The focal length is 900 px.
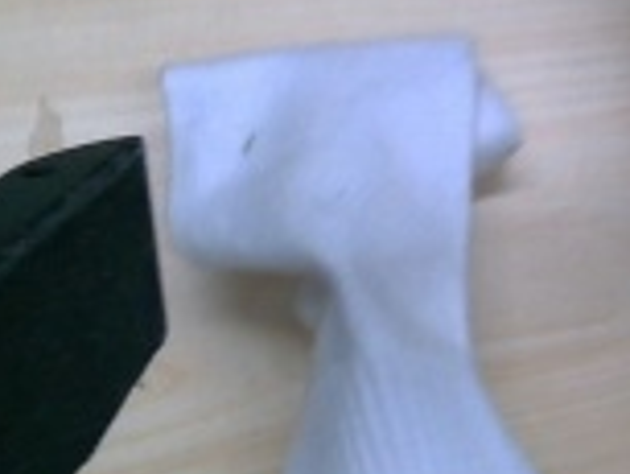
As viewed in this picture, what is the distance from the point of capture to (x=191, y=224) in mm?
226

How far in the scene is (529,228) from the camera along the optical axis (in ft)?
0.806

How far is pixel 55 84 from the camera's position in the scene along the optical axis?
0.270 m

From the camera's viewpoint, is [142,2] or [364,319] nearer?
[364,319]

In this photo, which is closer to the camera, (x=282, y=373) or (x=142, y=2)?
(x=282, y=373)

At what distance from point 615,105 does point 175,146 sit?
0.124 m

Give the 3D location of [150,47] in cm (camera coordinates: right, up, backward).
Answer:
(-4.5, 5.5, -27.0)

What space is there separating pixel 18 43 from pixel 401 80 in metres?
0.115

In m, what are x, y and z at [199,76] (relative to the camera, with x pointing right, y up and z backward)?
(-0.028, 0.041, -0.235)

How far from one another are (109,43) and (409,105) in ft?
0.320

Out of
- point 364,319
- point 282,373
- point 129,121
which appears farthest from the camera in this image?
point 129,121

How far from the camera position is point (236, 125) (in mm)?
231

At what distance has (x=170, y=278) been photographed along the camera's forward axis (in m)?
0.252

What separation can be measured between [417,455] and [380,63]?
9.8 cm

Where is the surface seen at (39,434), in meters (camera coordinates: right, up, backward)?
(-0.021, -0.016, -0.079)

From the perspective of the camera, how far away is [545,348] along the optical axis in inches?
9.33

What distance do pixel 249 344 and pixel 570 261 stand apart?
89 millimetres

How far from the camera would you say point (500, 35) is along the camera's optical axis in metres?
0.262

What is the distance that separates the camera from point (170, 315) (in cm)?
24.9

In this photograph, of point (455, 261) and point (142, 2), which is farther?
point (142, 2)

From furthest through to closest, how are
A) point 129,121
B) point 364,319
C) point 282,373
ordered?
point 129,121, point 282,373, point 364,319

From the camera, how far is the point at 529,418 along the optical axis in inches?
9.18

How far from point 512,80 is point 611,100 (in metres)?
0.030
